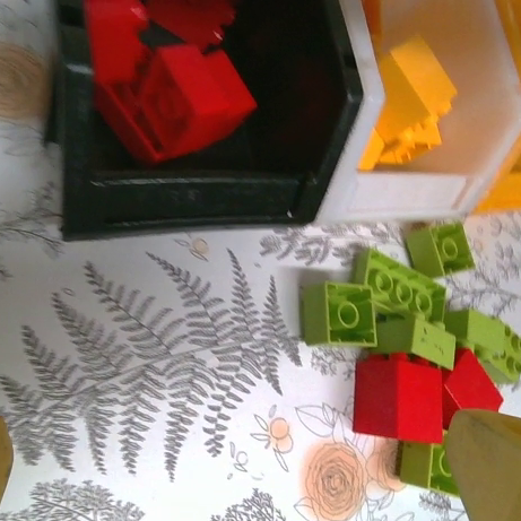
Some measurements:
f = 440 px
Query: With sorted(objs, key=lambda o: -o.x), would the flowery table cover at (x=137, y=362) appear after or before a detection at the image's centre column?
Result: after
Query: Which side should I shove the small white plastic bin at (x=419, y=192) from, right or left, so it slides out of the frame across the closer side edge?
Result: left
